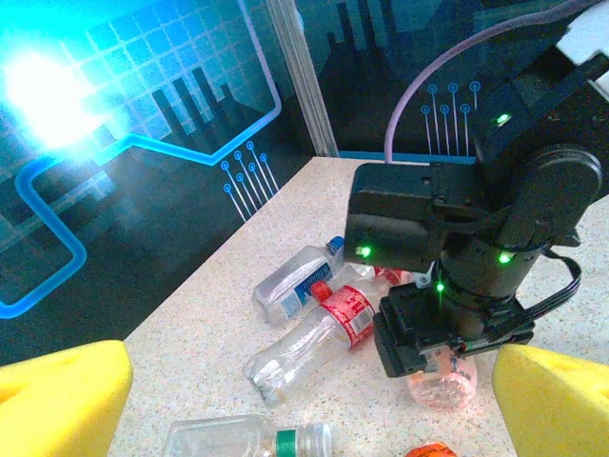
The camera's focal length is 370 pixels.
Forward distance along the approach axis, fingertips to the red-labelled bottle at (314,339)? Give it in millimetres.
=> Approximately 253 millimetres.
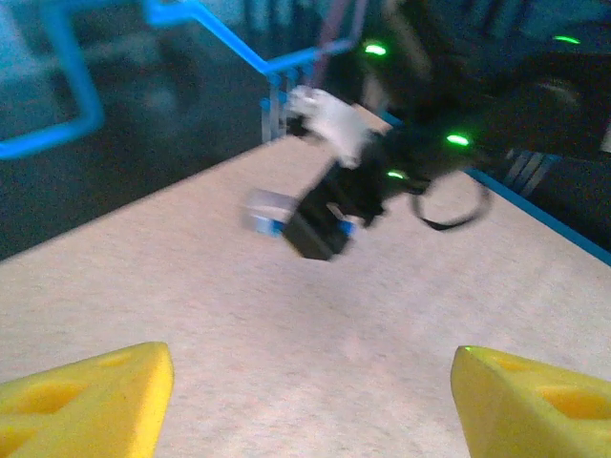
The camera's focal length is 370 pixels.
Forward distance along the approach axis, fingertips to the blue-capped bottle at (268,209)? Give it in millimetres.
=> Approximately 409 millimetres.
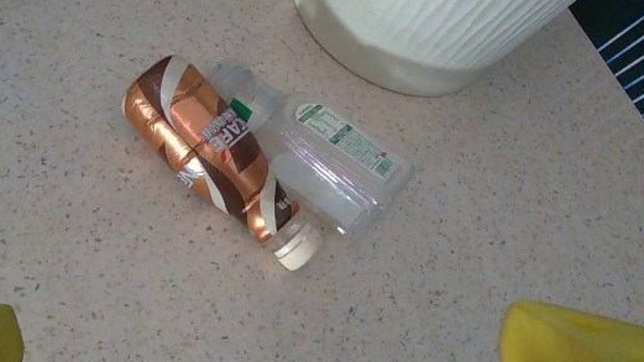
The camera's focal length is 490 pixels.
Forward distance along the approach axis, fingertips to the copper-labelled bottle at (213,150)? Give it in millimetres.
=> Approximately 208 millimetres.
